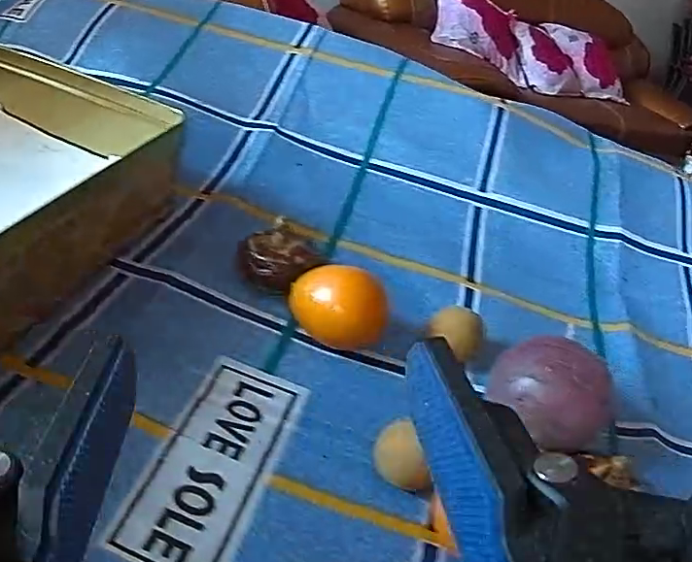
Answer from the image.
Question: What's the spatial distance between the surface at column 435, row 51 and the surface at column 262, row 386 (mm)? Digits only.
Answer: 2138

Question: what is distance between the surface at column 371, row 409 and the surface at column 508, row 59
(Unit: mm) Digits only.
Answer: 2385

Question: how far away is the surface at column 262, row 386 from the camera in this shot
(Unit: mm) Digits only.
Answer: 226

